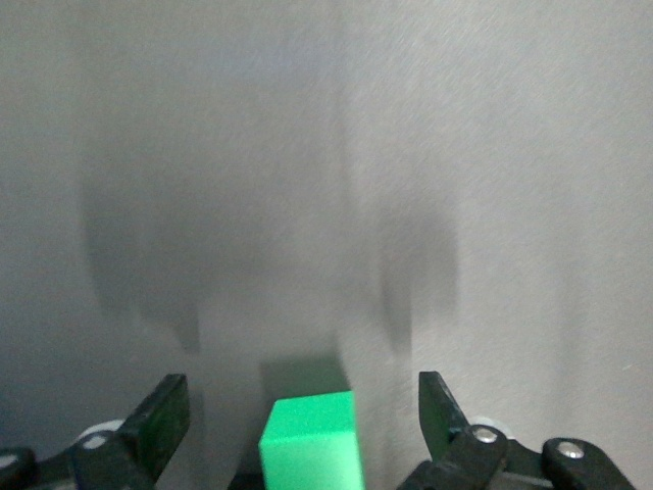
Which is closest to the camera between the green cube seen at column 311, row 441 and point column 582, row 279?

The green cube seen at column 311, row 441

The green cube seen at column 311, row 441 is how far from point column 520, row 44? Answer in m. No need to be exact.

About 0.17 m

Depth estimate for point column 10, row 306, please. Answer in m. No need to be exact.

About 0.18 m

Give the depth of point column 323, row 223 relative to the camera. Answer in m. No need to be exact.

About 0.17 m

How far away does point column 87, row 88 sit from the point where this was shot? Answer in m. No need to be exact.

About 0.17 m

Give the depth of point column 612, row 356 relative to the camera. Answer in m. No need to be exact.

About 0.16 m

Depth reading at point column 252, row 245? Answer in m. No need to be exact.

About 0.17 m

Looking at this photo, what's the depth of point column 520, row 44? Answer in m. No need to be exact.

About 0.15 m

